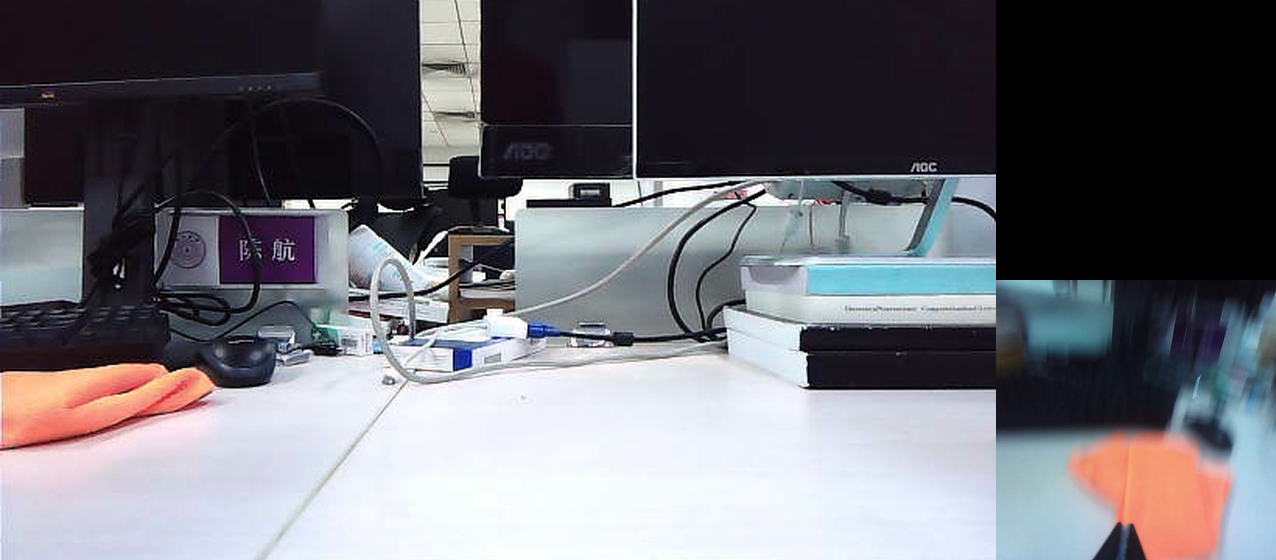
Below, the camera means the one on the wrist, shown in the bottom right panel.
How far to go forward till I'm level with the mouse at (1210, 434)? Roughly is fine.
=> 313 mm
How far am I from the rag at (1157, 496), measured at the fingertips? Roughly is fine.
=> 235 mm
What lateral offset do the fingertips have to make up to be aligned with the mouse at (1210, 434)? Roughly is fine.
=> Right 106 mm
